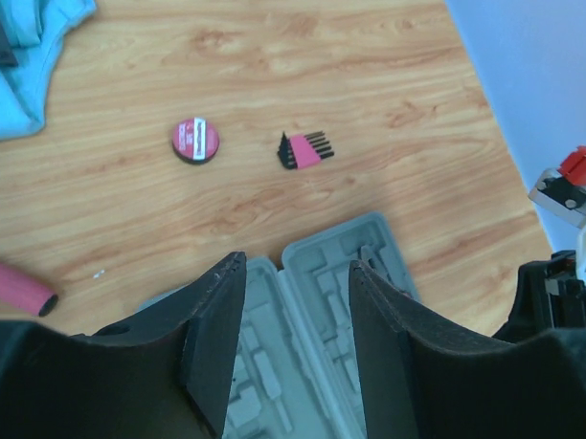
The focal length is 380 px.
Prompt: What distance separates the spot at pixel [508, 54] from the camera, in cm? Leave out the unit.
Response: 53.6

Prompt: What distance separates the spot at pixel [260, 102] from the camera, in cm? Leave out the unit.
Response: 39.4

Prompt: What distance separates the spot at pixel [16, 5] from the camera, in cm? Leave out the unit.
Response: 29.9

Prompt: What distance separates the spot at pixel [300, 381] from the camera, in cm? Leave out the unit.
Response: 33.2

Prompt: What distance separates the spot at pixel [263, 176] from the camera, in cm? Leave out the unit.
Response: 37.6

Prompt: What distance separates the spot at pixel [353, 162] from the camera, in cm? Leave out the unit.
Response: 41.7

